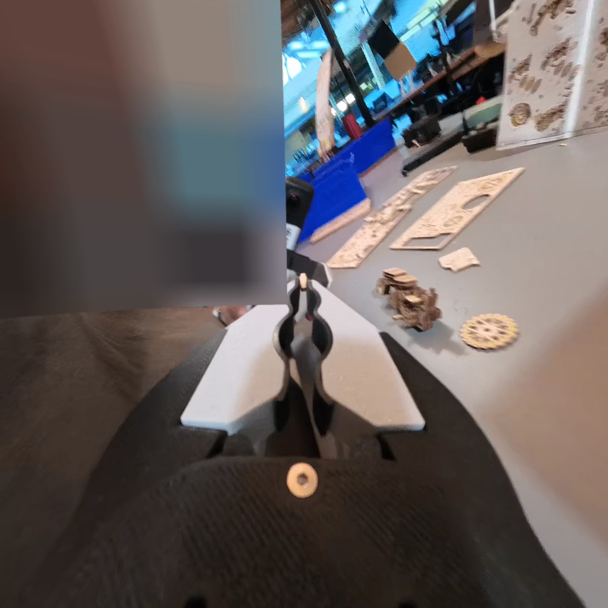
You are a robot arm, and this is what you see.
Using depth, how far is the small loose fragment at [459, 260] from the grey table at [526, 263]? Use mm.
58 millimetres
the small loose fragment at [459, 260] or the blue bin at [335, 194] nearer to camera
The small loose fragment
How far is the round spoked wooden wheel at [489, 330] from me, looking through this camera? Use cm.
18.7 centimetres
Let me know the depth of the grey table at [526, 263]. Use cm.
21.6 centimetres
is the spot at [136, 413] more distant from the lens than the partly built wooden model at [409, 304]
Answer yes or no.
No
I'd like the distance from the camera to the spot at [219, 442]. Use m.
0.060 metres
